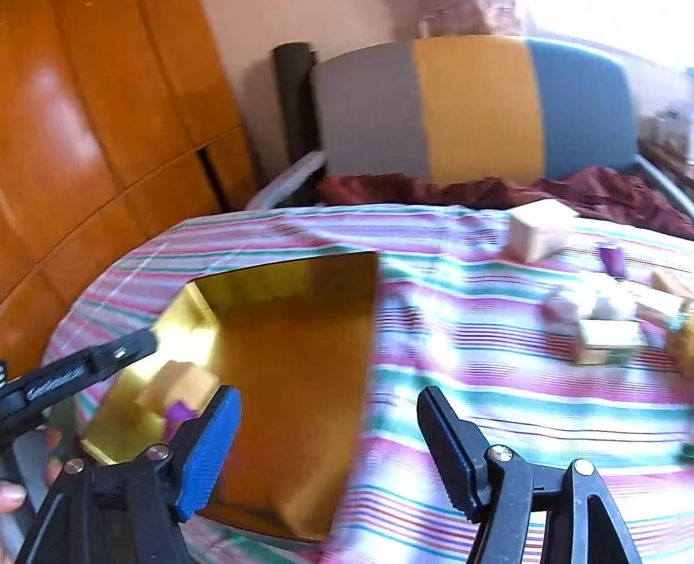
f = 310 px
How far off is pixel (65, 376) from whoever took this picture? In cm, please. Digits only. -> 9.5
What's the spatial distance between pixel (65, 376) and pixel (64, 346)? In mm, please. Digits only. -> 608
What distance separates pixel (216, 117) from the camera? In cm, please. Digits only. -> 116.5
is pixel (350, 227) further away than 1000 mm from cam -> Nope
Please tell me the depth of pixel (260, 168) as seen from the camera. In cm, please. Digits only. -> 148.1
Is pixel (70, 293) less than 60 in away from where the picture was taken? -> Yep
